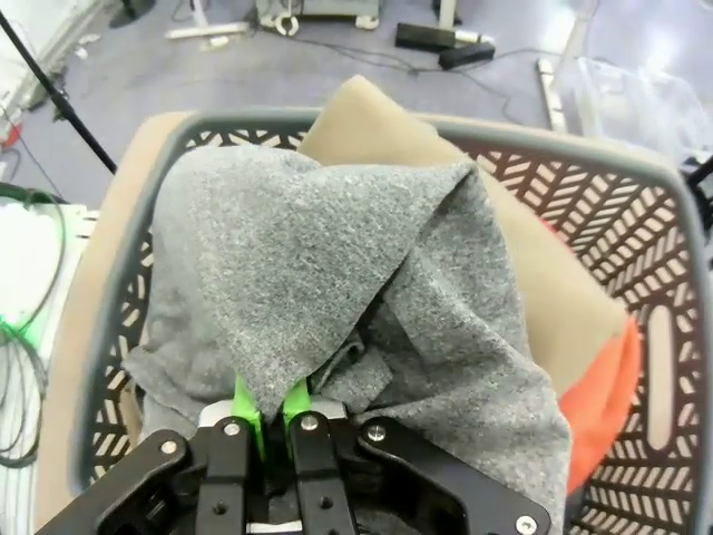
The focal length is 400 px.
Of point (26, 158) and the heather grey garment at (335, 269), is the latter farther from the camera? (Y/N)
N.
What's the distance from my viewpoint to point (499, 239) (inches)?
Around 4.1 inches.
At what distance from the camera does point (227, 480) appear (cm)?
Around 8.1 centimeters.
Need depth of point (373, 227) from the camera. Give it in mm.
Around 98 millimeters.
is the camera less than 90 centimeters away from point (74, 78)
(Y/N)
N.
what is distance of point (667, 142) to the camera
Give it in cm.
Around 133.3 centimeters.
